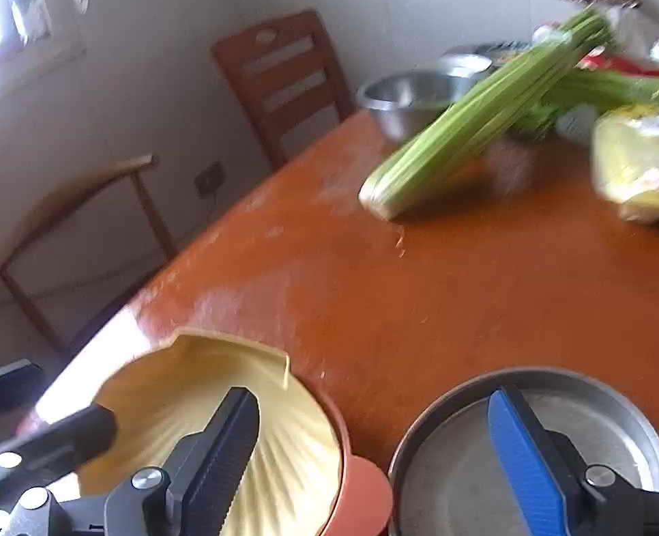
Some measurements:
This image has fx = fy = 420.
> Which is further off, the point at (542, 106) or the point at (567, 220)?
The point at (542, 106) is the farther one.
> Distance from camera: which is greater, the point at (482, 255) or the point at (293, 60)?
Probably the point at (293, 60).
> Given the point at (481, 214) and the point at (408, 50), return the one farther from the camera.
I'd go with the point at (408, 50).
> How much distance separates the camera from the point at (107, 276), in centimetres? Roughly is fine.
That's 97cm.
